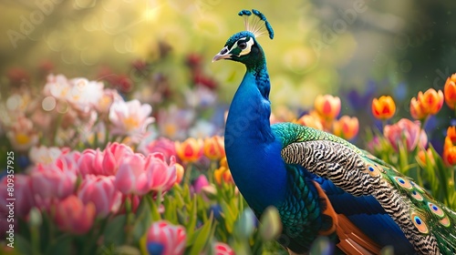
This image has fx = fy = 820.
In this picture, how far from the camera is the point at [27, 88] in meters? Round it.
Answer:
1.9 meters.
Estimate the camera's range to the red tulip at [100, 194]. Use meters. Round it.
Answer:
1.4 meters.
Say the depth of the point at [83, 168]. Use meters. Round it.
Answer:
1.5 meters.
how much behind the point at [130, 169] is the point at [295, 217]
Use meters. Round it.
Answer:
0.3 meters.
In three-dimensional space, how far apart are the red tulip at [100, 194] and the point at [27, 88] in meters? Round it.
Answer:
0.7 meters.
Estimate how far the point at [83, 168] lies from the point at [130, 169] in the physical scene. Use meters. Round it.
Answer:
0.1 meters.
